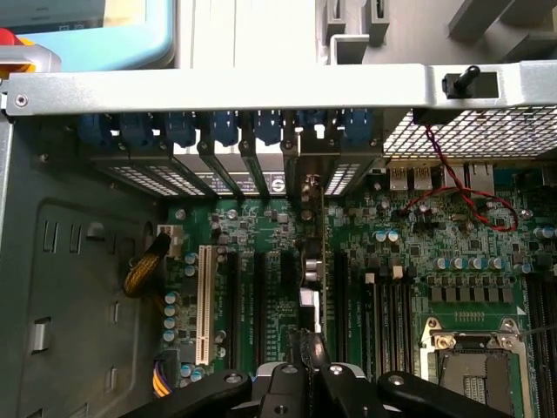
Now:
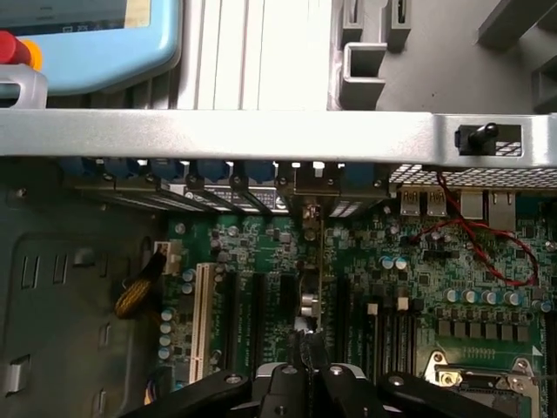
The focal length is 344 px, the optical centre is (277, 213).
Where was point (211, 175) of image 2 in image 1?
[222, 138]
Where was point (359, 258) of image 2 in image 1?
[354, 234]
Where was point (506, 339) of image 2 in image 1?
[493, 301]
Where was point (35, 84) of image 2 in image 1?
[50, 63]
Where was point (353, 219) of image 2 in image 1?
[346, 198]
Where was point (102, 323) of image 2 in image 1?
[111, 300]
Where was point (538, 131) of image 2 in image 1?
[512, 76]
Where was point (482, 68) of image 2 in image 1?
[454, 58]
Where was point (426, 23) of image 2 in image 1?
[402, 20]
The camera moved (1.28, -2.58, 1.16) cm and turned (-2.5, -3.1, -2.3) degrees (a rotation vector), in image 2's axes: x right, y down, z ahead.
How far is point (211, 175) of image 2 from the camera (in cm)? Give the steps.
Same point in image 1: (222, 138)
Lens distortion: small
Without the rotation = (222, 138) rotated by (2.5, 3.1, 2.3) degrees = (244, 121)
Disparity in y = 121 - 175 = -54 px
Pixels from centre = 121 - 213 = -92 px
Depth = (focal length * move down - pixels from centre * move ahead) / disparity = (344 * (-2.58) - (-92) * 1.16) / (-54) = (-887.52 - (-106.72)) / (-54) = -780.8 / (-54) = 14.5 cm
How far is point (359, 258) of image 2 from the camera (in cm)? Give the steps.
Same point in image 1: (354, 234)
Lens distortion: small
Without the rotation = (354, 234) rotated by (2.5, 3.1, 2.3) degrees = (373, 223)
Disparity in y = 223 - 258 = -35 px
Pixels from centre = 223 - 213 = 10 px
Depth = (focal length * move down - pixels from centre * move ahead) / disparity = (344 * (-2.58) - 10 * 1.16) / (-35) = (-887.52 - 11.6) / (-35) = -899.12 / (-35) = 25.7 cm
